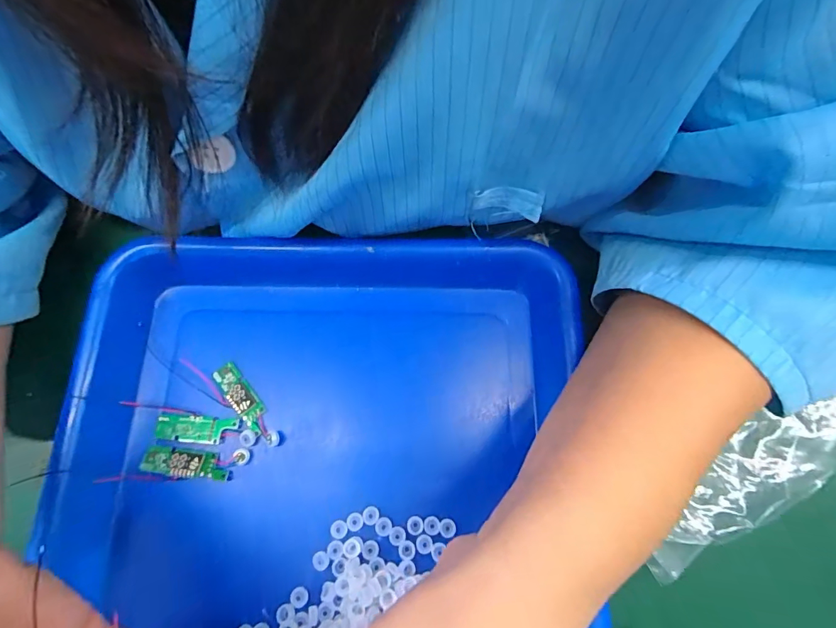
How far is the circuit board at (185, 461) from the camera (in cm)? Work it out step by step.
Opposite edges: (142, 459), (230, 472)
Physical size ~ 4.4 cm
Apparent size = sqrt((230 - 142)**2 + (472 - 459)**2) = 89 px
Focal length ~ 420 px
Depth = focal length * physical size / apparent size = 420 * 4.4 / 89 = 20.8 cm
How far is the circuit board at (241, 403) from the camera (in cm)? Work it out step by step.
Opposite edges: (218, 368), (264, 433)
Physical size ~ 4.2 cm
Apparent size = sqrt((264 - 218)**2 + (433 - 368)**2) = 80 px
Depth = focal length * physical size / apparent size = 420 * 4.2 / 80 = 22.1 cm
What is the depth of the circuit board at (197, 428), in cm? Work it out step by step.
Opposite edges: (156, 421), (239, 427)
Physical size ~ 4.2 cm
Apparent size = sqrt((239 - 156)**2 + (427 - 421)**2) = 83 px
Depth = focal length * physical size / apparent size = 420 * 4.2 / 83 = 21.3 cm
